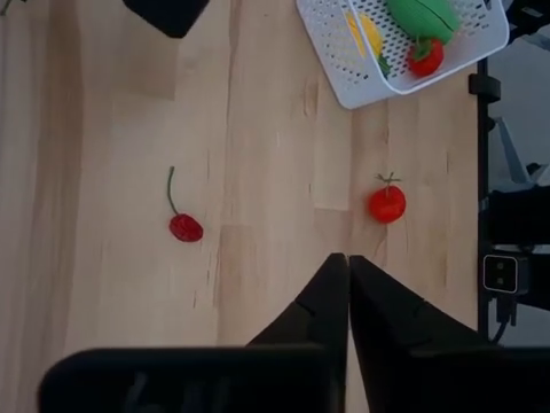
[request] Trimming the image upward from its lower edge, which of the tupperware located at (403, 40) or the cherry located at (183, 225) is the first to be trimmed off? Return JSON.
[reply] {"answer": "the cherry"}
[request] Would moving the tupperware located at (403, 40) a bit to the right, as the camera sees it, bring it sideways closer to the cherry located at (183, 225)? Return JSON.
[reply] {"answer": "no"}
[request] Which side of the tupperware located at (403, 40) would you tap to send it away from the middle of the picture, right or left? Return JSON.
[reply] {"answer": "left"}
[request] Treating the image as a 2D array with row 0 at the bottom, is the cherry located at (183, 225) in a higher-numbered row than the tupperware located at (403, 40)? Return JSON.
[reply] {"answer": "no"}
